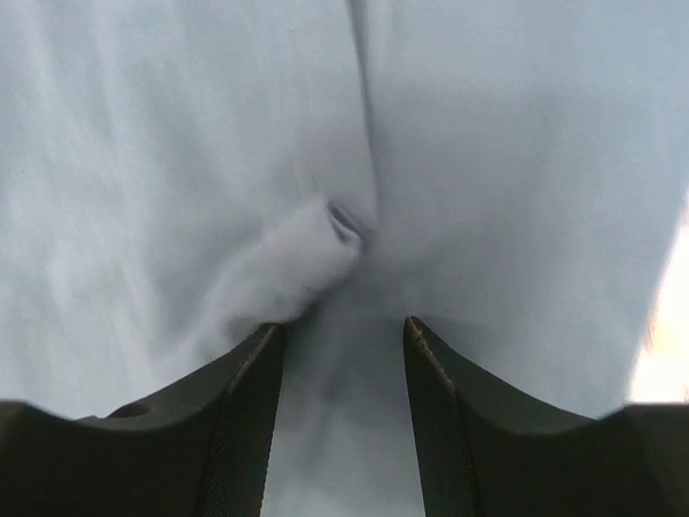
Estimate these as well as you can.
the point at (x=443, y=486) depth (from camera) = 8.5 cm
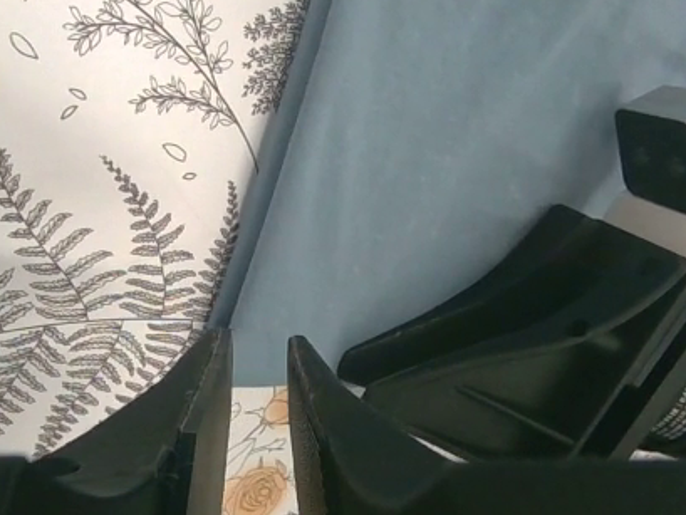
the point at (x=524, y=309) depth (from camera) = 27.5 cm
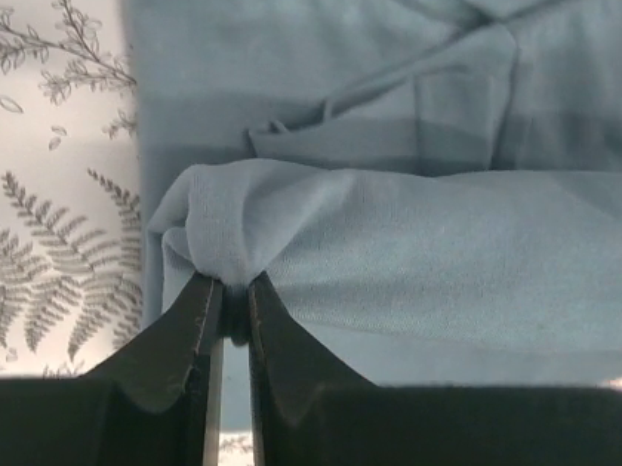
the point at (x=233, y=88) depth (from camera) = 19.7 cm
